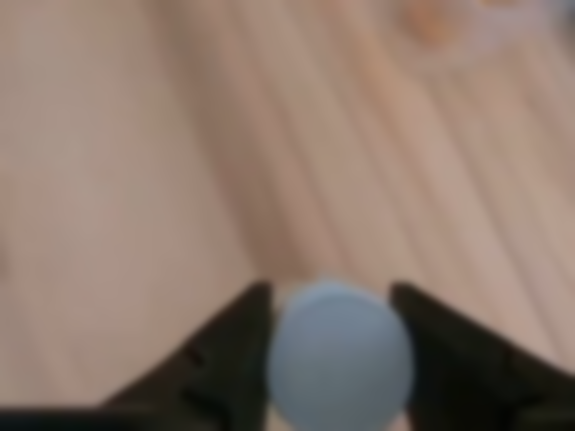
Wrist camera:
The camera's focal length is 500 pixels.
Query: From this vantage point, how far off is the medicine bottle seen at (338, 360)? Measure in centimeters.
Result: ~8.5 cm.
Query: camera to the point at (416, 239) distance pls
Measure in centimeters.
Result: ~29.1 cm.
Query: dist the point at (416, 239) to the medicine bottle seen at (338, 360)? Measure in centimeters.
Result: ~21.6 cm.
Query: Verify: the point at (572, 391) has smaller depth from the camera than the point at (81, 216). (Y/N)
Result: Y.
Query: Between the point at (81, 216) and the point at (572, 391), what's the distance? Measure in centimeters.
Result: ~24.3 cm.
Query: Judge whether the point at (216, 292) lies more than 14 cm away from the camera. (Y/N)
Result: Y.
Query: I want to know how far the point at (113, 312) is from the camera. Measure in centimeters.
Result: ~25.2 cm.
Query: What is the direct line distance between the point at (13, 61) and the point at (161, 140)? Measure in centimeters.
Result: ~8.8 cm.
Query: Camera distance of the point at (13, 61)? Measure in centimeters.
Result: ~26.7 cm.
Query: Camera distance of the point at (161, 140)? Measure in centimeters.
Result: ~27.4 cm.
